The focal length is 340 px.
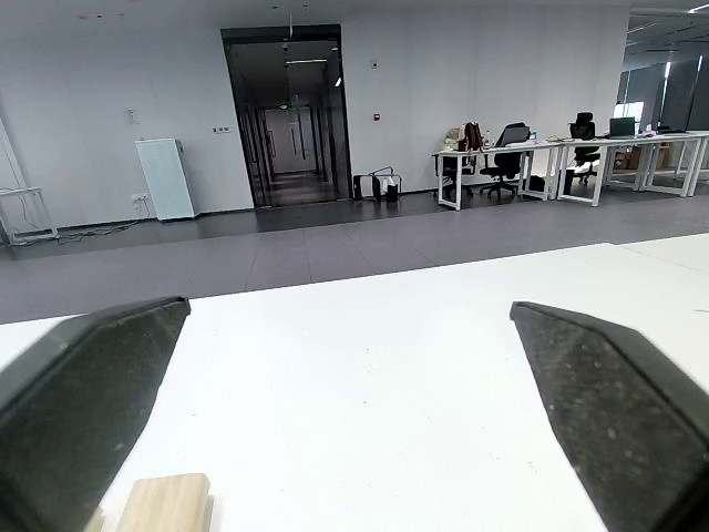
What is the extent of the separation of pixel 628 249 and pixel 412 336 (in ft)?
1.387

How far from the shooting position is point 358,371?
273 mm

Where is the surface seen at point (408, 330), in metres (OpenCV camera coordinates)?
(0.054, 0.045, 0.328)

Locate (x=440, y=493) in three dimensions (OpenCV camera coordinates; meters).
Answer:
(0.045, 0.108, 0.175)

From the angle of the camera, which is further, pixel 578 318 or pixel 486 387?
pixel 486 387

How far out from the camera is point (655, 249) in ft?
1.644

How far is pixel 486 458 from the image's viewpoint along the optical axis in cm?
19.1

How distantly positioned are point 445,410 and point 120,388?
0.202m

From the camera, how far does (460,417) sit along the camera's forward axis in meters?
0.221

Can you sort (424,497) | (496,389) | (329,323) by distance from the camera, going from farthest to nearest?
(329,323) > (496,389) > (424,497)

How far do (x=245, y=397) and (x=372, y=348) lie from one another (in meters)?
0.114

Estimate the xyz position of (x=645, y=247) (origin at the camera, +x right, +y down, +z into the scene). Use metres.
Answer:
(0.449, -0.058, 0.516)

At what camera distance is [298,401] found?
0.807 ft

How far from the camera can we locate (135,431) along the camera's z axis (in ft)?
0.246

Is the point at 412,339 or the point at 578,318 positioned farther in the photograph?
the point at 412,339

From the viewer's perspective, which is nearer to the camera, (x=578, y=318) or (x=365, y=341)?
(x=578, y=318)

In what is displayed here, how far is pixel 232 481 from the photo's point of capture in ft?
0.621

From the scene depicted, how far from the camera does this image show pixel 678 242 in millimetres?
528

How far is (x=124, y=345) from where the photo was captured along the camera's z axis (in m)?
0.072

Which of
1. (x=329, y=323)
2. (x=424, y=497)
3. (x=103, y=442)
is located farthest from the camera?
(x=329, y=323)

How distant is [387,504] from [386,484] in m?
0.011

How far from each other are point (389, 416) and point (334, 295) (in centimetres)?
21.6

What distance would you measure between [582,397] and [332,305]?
33.3 centimetres
